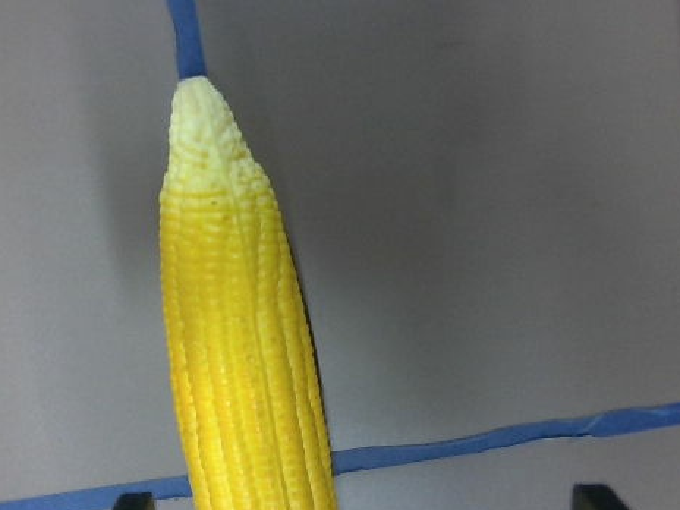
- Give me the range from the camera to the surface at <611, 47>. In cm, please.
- 25.6 centimetres
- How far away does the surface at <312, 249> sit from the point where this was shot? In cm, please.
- 25.9 centimetres
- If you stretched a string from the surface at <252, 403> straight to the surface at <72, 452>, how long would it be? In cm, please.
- 9.7 centimetres
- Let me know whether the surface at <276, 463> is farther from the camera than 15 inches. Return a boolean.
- false
